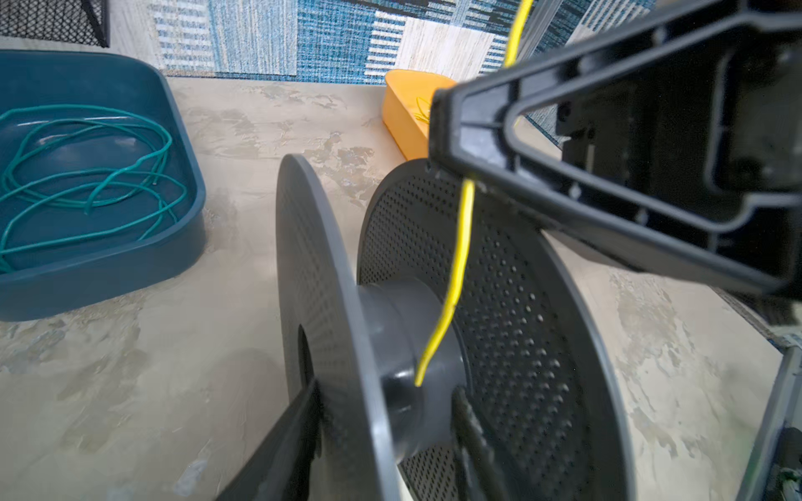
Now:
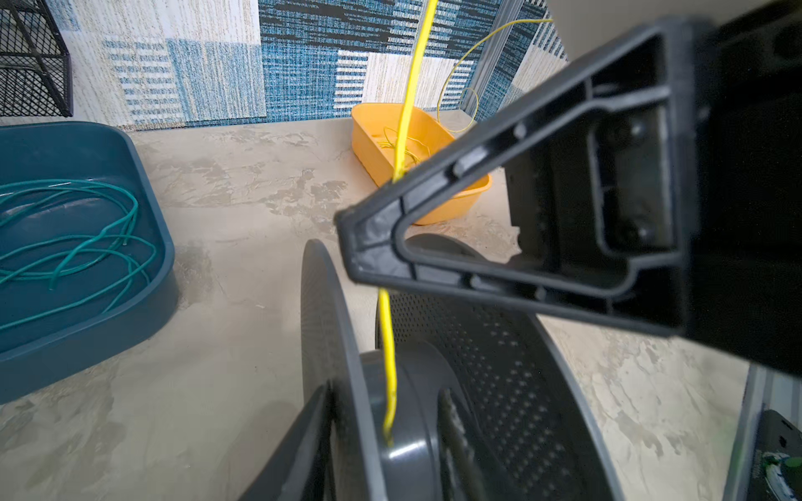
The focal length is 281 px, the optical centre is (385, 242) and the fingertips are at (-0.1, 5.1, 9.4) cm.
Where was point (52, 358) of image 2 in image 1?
[86, 279]
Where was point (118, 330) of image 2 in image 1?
[149, 261]
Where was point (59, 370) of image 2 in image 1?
[90, 294]
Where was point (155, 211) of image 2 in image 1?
[188, 151]
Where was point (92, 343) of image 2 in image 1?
[123, 270]
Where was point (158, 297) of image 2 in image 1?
[186, 235]
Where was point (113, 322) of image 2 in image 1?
[143, 252]
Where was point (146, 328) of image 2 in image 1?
[174, 266]
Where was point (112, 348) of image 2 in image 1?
[141, 280]
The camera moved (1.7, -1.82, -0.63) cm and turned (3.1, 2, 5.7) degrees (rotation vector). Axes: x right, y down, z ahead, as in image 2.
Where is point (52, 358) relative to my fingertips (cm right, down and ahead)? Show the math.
Match in image 1: (86, 279)
Lens distortion: small, but non-square pixels can throw off triangulation
Depth ≈ 18.2 cm
Right of the camera ≈ -21.6 cm
Down from the camera ≈ 7.1 cm
Offset = (right, down, depth) - fingertips = (-21.6, 7.1, 18.2) - (-0.1, 5.1, 9.4) = (-21.5, 2.0, 8.8) cm
Between the fingers? no
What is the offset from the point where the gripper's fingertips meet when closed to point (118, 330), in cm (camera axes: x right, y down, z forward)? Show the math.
Match in image 1: (149, 261)
Lens distortion: small, but non-square pixels can throw off triangulation
Depth ≈ 20.2 cm
Right of the camera ≈ -19.1 cm
Down from the camera ≈ 6.0 cm
Offset = (right, down, depth) - fingertips = (-19.1, 6.0, 20.2) - (-0.1, 5.1, 9.4) = (-19.0, 0.9, 10.8) cm
Between the fingers? no
